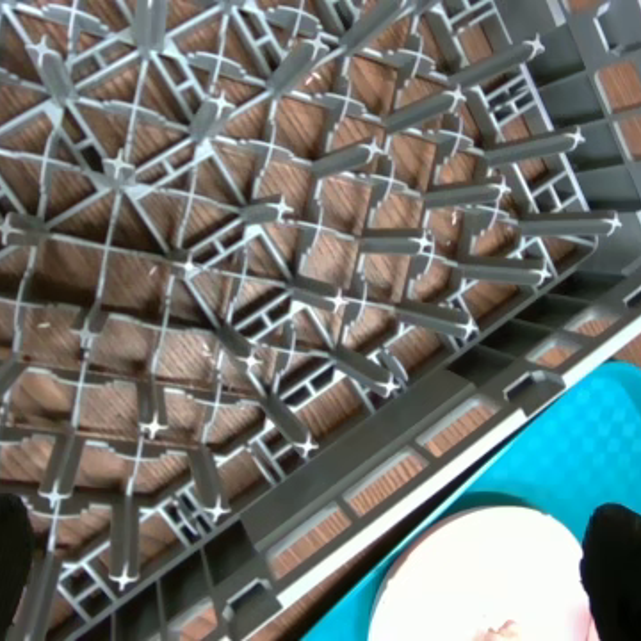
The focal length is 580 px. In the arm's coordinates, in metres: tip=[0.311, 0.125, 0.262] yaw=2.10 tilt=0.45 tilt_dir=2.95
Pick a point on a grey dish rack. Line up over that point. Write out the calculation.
Grey dish rack: pixel (615, 196)
Where the gripper would land: (173, 327)
Offset right in the image ≈ 0.281 m
Offset up in the image ≈ 0.082 m
Image right, in the arm's axes = (cos(yaw), sin(yaw)) = (cos(2.10), sin(2.10)) = (-0.505, 0.863)
Image up, in the arm's axes = (-sin(yaw), cos(yaw)) = (-0.863, -0.505)
Move = offset right × image right + offset up × image up = 0.281 × (-0.505, 0.863) + 0.082 × (-0.863, -0.505) = (-0.213, 0.201) m
New position = tip + move = (0.311, 0.125) + (-0.213, 0.201) = (0.098, 0.326) m
Distance to move = √((-0.213)² + 0.201²) = 0.293 m
Lined up already (within 0.02 m)? 0.293 ≥ 0.02, so no
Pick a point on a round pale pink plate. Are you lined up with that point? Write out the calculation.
Round pale pink plate: pixel (483, 579)
Where the gripper would land: (173, 327)
Offset right in the image ≈ 0.217 m
Offset up in the image ≈ -0.190 m
Image right, in the arm's axes = (cos(yaw), sin(yaw)) = (cos(2.10), sin(2.10)) = (-0.505, 0.863)
Image up, in the arm's axes = (-sin(yaw), cos(yaw)) = (-0.863, -0.505)
Move = offset right × image right + offset up × image up = 0.217 × (-0.505, 0.863) + (-0.190) × (-0.863, -0.505) = (0.054, 0.283) m
New position = tip + move = (0.311, 0.125) + (0.054, 0.283) = (0.365, 0.408) m
Distance to move = √(0.054² + 0.283²) = 0.288 m
Lined up (within 0.02 m)? 0.288 ≥ 0.02, so no
